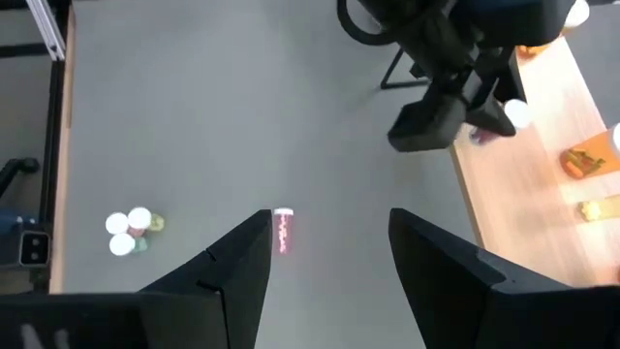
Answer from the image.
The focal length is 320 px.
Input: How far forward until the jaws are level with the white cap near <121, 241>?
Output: 23.5 cm.
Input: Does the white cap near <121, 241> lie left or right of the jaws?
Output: Left.
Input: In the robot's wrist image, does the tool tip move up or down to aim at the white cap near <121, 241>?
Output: Down.
